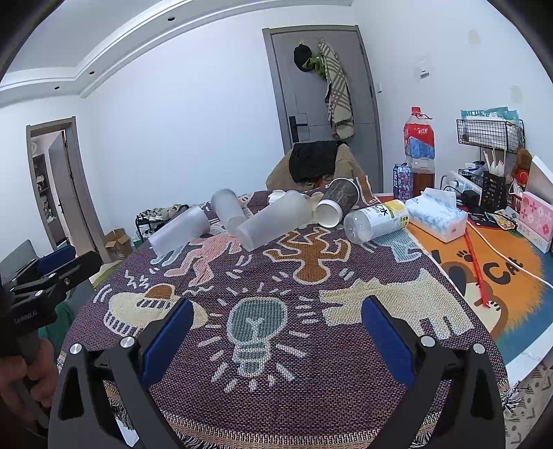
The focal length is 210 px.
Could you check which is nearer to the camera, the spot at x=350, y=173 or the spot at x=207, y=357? The spot at x=207, y=357
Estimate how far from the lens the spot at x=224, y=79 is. 147.3 centimetres
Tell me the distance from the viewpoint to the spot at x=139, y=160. 181.6 centimetres
